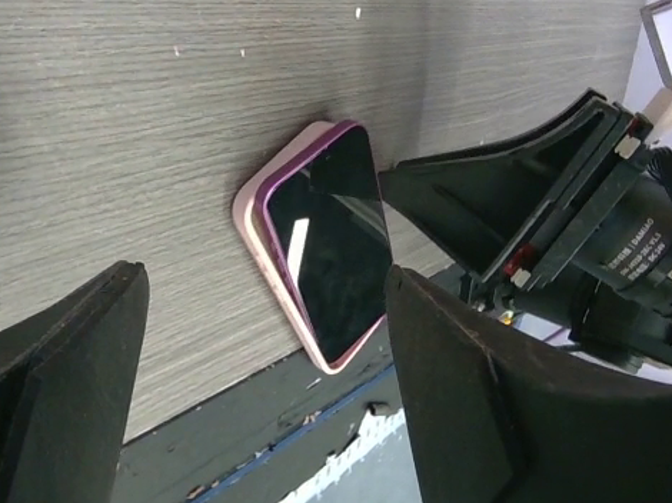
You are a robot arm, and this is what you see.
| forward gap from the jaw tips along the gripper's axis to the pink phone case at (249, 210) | 0.08 metres |
